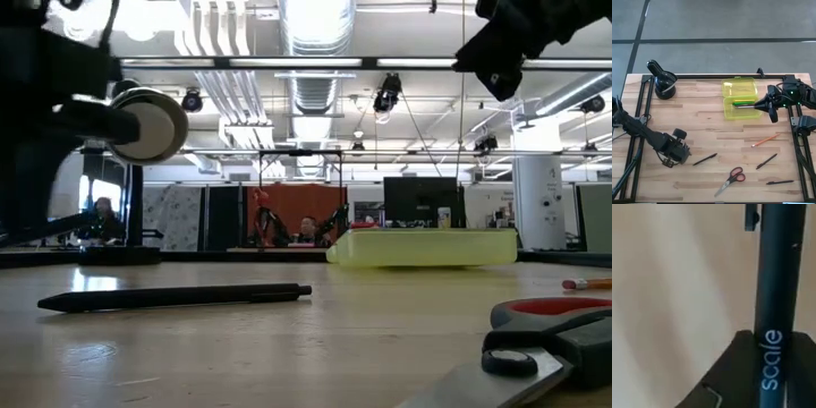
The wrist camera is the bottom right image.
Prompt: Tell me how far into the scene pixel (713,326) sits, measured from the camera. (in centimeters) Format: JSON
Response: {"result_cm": 15.1}

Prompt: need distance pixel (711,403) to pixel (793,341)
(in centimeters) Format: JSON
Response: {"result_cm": 3.7}

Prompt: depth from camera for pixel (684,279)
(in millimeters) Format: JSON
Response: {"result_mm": 148}

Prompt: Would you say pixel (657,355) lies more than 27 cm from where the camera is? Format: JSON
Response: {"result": false}

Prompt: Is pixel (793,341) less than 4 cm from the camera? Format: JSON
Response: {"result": false}

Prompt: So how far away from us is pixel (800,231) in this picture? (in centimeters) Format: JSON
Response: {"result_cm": 8.7}

